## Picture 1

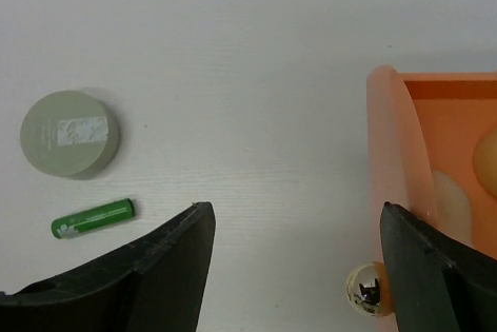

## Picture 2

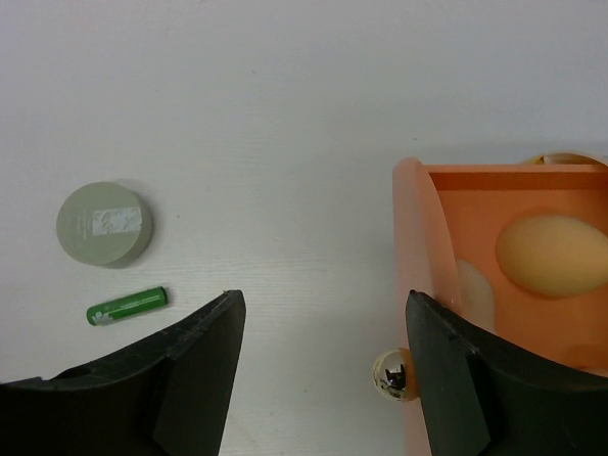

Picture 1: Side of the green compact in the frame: left.
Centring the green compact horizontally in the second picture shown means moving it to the right.
